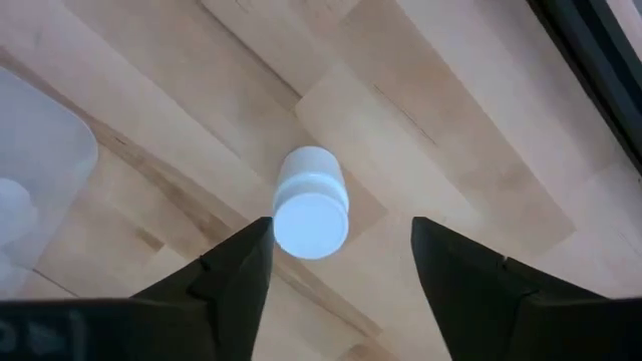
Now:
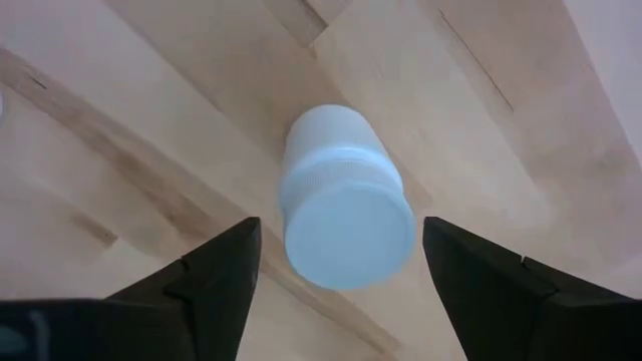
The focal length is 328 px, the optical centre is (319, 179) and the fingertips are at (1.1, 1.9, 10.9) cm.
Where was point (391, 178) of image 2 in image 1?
[336, 192]
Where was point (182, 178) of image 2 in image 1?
[210, 201]
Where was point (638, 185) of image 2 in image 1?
[540, 195]
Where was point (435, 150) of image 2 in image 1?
[385, 174]
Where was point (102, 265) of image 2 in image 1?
[152, 266]
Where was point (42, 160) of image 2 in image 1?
[118, 192]
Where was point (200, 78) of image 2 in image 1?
[222, 133]
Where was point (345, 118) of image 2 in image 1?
[317, 155]
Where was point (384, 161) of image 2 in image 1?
[336, 183]
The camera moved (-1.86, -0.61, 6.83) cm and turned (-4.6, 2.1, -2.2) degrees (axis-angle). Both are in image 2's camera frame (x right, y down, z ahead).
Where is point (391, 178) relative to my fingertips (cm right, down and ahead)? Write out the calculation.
Match in image 1: (336, 192)
Lens distortion: small
Without the rotation = (336, 192) rotated by (4.6, -2.1, 2.2) degrees = (324, 166)
Disparity in x = 324 - 391 = -67 px
Pixels from centre = 324 - 319 = 5 px
Depth = (focal length * move right - pixels from centre * move ahead) / disparity = (328 * (-1.86) - 5 * 6.83) / (-67) = (-610.08 - 34.15) / (-67) = -644.23 / (-67) = 9.6 cm
Right of the camera = (x - centre x) * depth / focal length = (391 - 319) * 9.6 / 328 = 2.1 cm
Down from the camera = (y - centre y) * depth / focal length = (178 - 179) * 9.6 / 328 = 0.0 cm
Offset = (right, down, depth) - fingertips = (2.1, 0.0, 9.6) - (1.1, 1.9, 10.9) = (1.0, -1.9, -1.3) cm
Between the fingers? no
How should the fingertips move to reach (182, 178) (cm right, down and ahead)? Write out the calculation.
Match in image 1: (210, 201)
Lens distortion: small
Without the rotation = (210, 201) rotated by (4.6, -2.1, 2.2) degrees = (196, 170)
Disparity in x = 196 - 182 = 14 px
Pixels from centre = 196 - 319 = -123 px
Depth = (focal length * move right - pixels from centre * move ahead) / disparity = (328 * (-1.86) - (-123) * 6.83) / 14 = (-610.08 - (-840.09)) / 14 = 230.01 / 14 = 16.4 cm
Right of the camera = (x - centre x) * depth / focal length = (182 - 319) * 16.4 / 328 = -6.8 cm
Down from the camera = (y - centre y) * depth / focal length = (178 - 179) * 16.4 / 328 = 0.0 cm
Offset = (right, down, depth) - fingertips = (-6.8, 0.0, 16.4) - (1.1, 1.9, 10.9) = (-7.9, -1.9, 5.5) cm
Between the fingers? no
